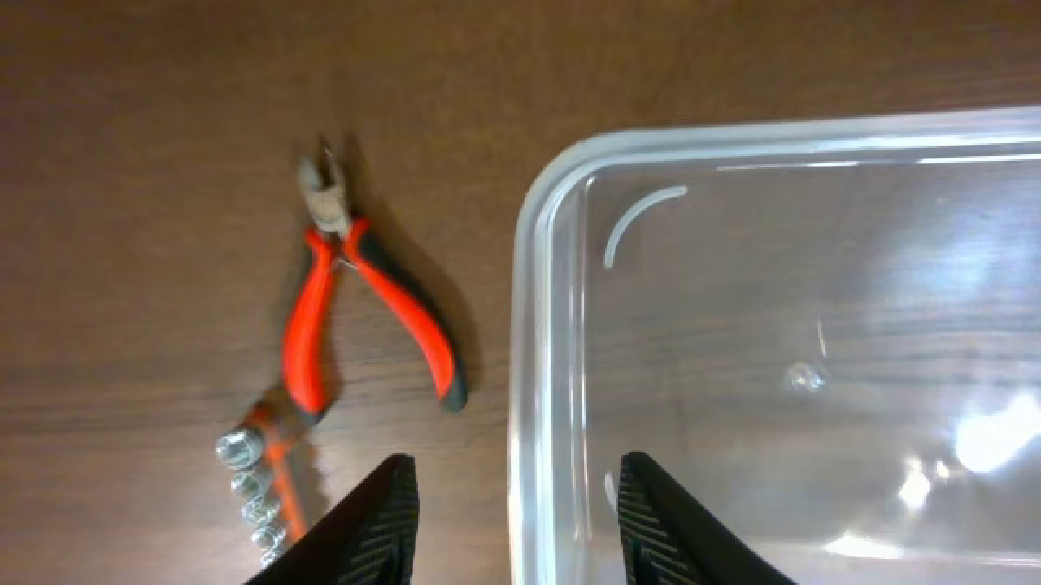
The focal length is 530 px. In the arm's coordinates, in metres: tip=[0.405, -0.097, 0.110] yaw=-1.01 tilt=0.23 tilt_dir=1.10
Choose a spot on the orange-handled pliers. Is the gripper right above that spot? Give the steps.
Orange-handled pliers: at (342, 241)
Where the gripper would land: (555, 308)
Error right in the picture ~ -0.080 m
Error up in the picture ~ 0.024 m
Picture right, in the arm's axes = (cos(yaw), sin(yaw)) = (cos(-1.01), sin(-1.01)) = (0.532, -0.847)
Picture up, in the arm's axes = (-sin(yaw), cos(yaw)) = (0.847, 0.532)
Move = error right * picture right + error up * picture up = -0.080 * (0.532, -0.847) + 0.024 * (0.847, 0.532) = (-0.022, 0.081) m
New position = tip + move = (0.405, -0.097) + (-0.022, 0.081) = (0.383, -0.016) m
Length of the move = sqrt((-0.022)**2 + 0.081**2) = 0.084 m
Lined up (within 0.02 m)? 0.084 >= 0.02, so no
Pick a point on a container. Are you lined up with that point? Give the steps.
Container: at (778, 270)
Where the gripper would land: (555, 308)
Error right in the picture ~ 0.081 m
Error up in the picture ~ 0.018 m
Picture right, in the arm's axes = (cos(yaw), sin(yaw)) = (cos(-1.01), sin(-1.01)) = (0.532, -0.847)
Picture up, in the arm's axes = (-sin(yaw), cos(yaw)) = (0.847, 0.532)
Move = error right * picture right + error up * picture up = 0.081 * (0.532, -0.847) + 0.018 * (0.847, 0.532) = (0.058, -0.059) m
New position = tip + move = (0.405, -0.097) + (0.058, -0.059) = (0.463, -0.156) m
Length of the move = sqrt(0.058**2 + (-0.059)**2) = 0.083 m
Lined up (within 0.02 m)? 0.083 >= 0.02, so no
